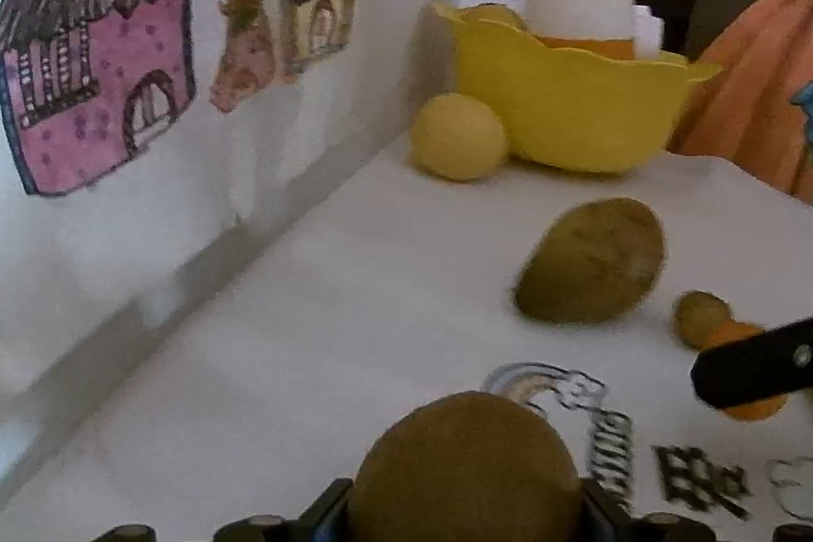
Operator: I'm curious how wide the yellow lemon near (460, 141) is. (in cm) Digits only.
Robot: 6.1
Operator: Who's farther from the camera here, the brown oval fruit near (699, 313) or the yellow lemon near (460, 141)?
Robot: yellow lemon
